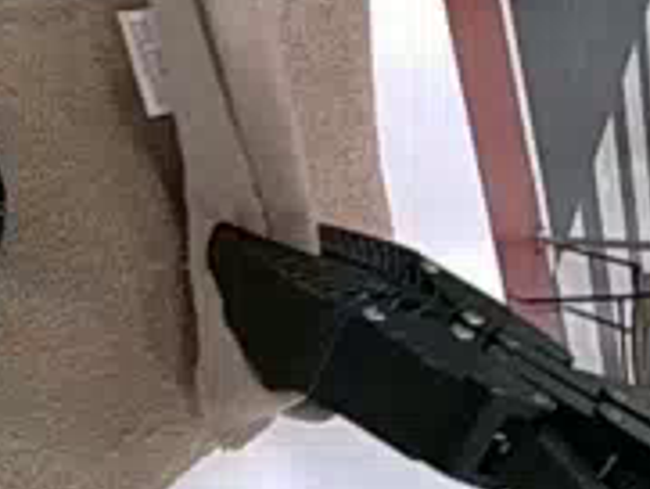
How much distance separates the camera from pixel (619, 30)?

Its depth is about 517.1 cm.

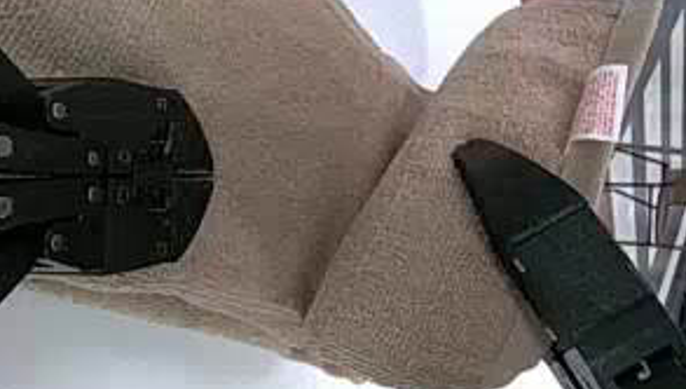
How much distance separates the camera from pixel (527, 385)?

Its depth is about 58.8 cm.

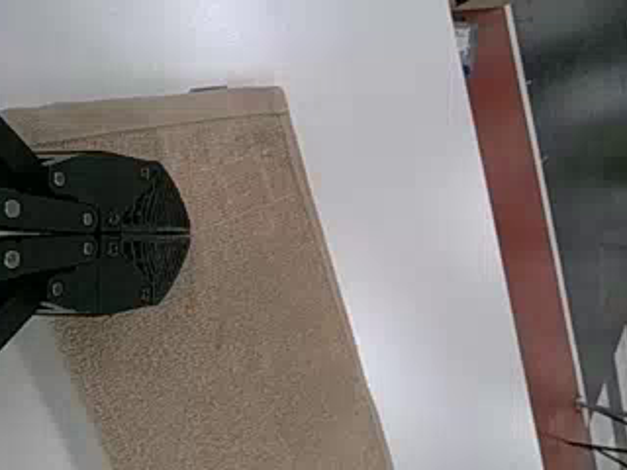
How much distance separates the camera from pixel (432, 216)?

Its depth is about 39.2 cm.

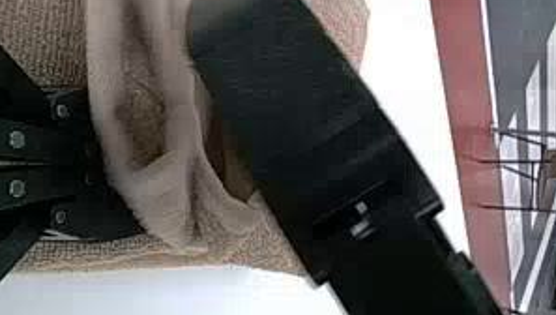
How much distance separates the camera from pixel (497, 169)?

Its depth is about 361.8 cm.

